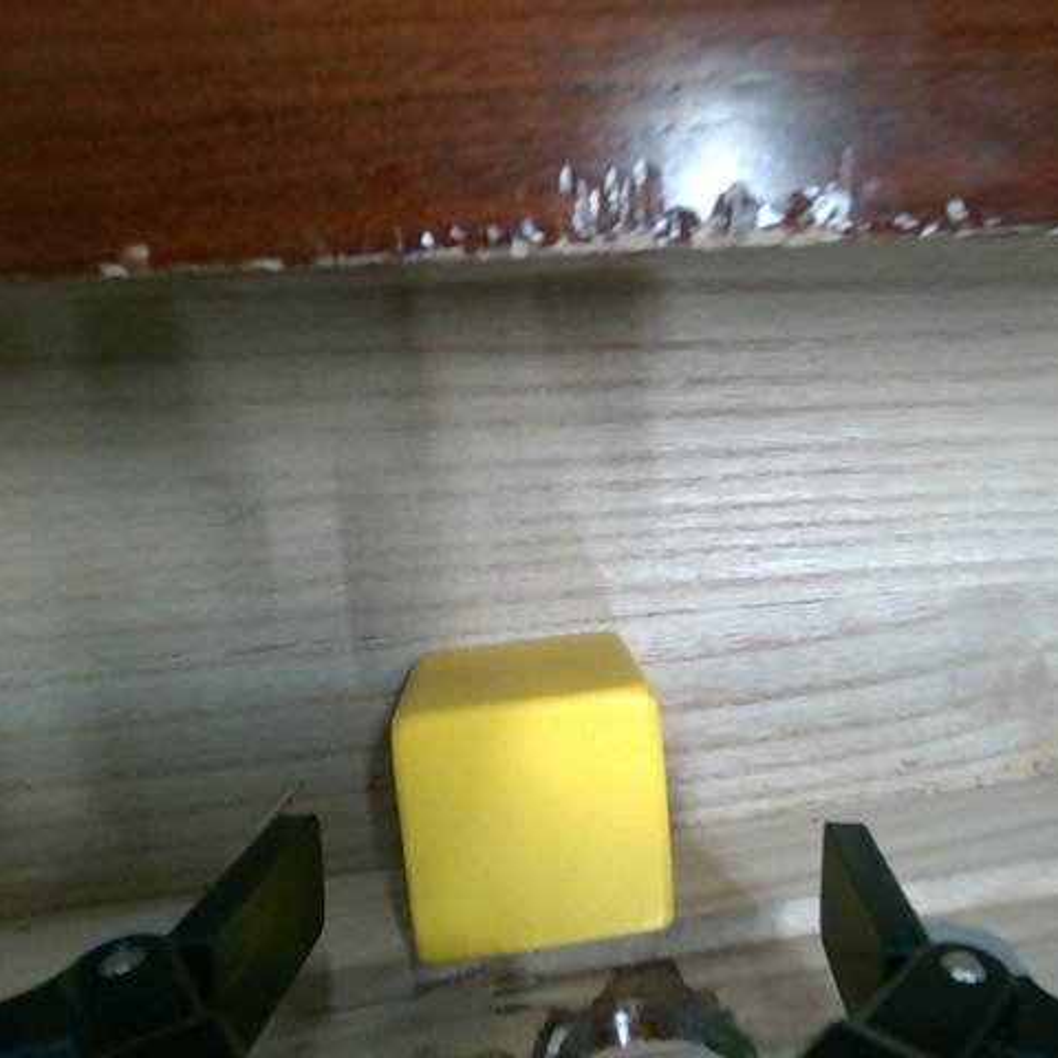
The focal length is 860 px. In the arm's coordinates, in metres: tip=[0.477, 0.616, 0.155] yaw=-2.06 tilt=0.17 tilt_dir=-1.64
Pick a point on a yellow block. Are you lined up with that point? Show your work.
Yellow block: at (534, 794)
Going straight down, the gripper lands at: (579, 842)
Offset right in the image: about -0.008 m
Offset up in the image: about 0.011 m
Image right, in the arm's axes = (cos(yaw), sin(yaw)) = (cos(-2.06), sin(-2.06)) = (-0.470, -0.883)
Image up, in the arm's axes = (-sin(yaw), cos(yaw)) = (0.883, -0.470)
Move = offset right * image right + offset up * image up = -0.008 * (-0.470, -0.883) + 0.011 * (0.883, -0.470) = (0.013, 0.002) m
Target = tip + move = (0.477, 0.616) + (0.013, 0.002) = (0.490, 0.618) m
Distance to move = sqrt(0.013^2 + 0.002^2) = 0.013 m
Lined up (within 0.02 m)? 0.013 < 0.02, so yes
